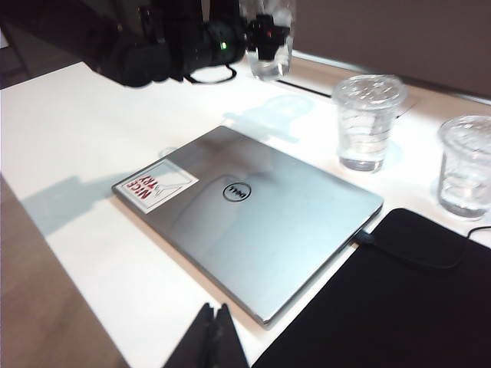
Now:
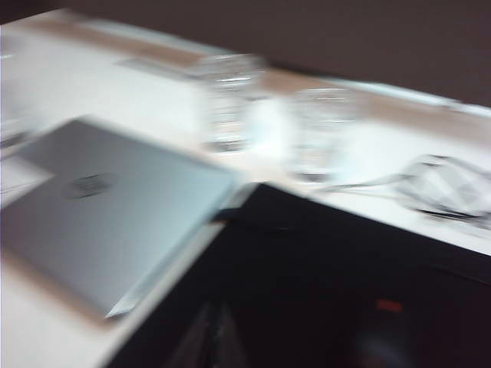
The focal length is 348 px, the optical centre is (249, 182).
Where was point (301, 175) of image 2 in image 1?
[455, 208]
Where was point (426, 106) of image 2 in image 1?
out of view
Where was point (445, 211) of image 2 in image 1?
out of view
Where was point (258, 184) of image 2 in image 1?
[400, 210]
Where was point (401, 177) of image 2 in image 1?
out of view
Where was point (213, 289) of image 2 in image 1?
[351, 315]
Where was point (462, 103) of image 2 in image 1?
out of view
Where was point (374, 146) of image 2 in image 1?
out of view
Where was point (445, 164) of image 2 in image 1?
out of view
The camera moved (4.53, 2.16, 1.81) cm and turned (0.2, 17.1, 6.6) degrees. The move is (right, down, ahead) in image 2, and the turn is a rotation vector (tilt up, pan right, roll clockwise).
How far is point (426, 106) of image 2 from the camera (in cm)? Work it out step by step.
Match in image 1: out of view, so can't triangulate
Depth by eye: about 65.1 cm
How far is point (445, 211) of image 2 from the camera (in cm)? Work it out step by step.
Match in image 1: out of view, so can't triangulate
Depth by eye: about 44.6 cm
